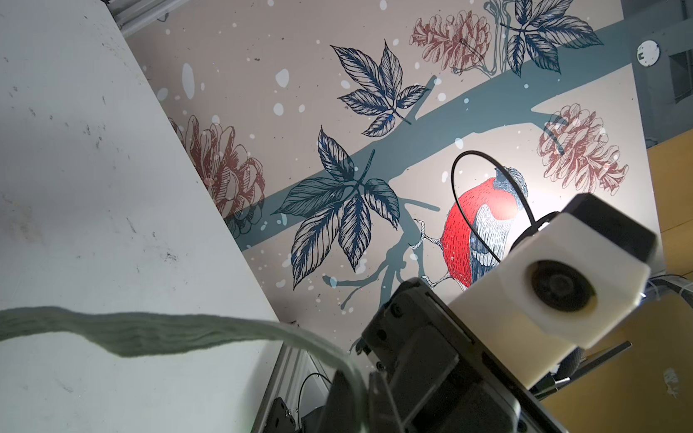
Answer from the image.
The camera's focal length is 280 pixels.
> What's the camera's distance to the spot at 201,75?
633 millimetres.
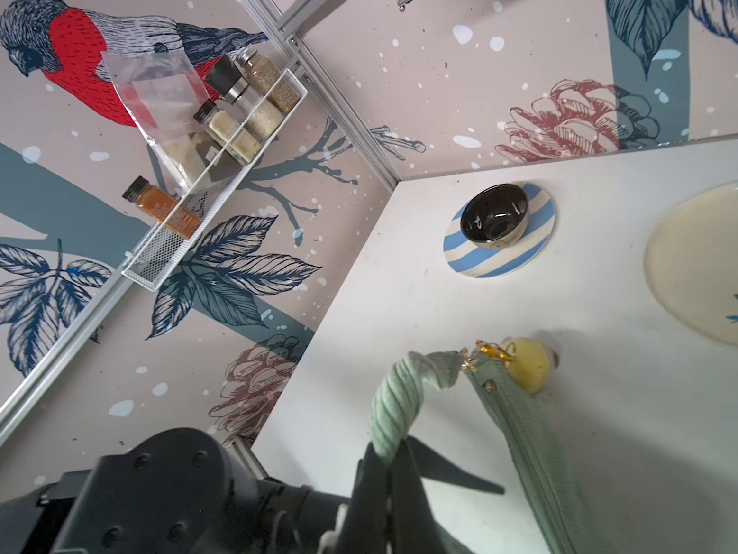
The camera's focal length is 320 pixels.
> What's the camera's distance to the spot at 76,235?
554 millimetres.
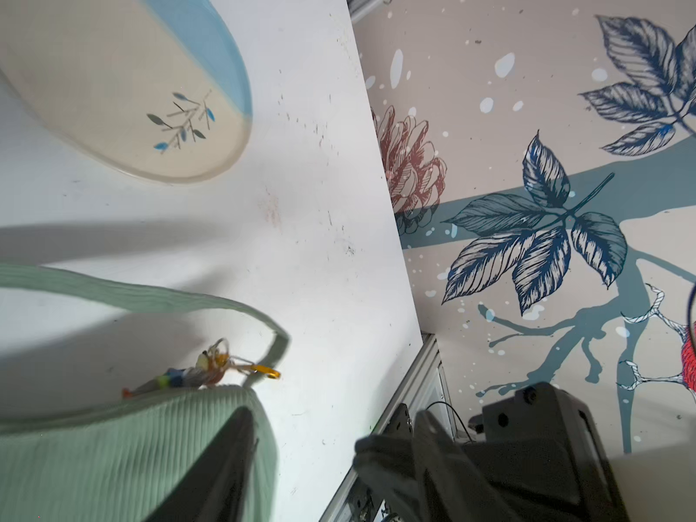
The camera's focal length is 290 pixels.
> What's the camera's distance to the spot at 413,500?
111 millimetres.
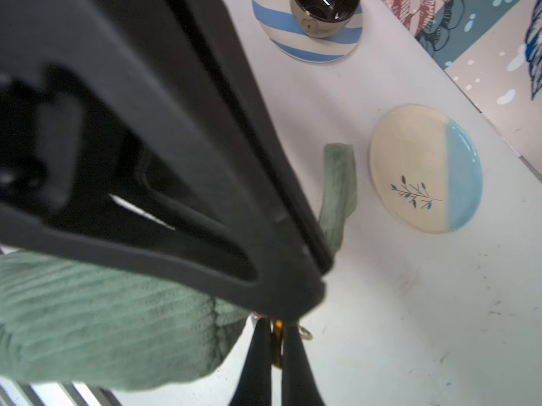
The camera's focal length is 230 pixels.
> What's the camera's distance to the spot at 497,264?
380 millimetres.
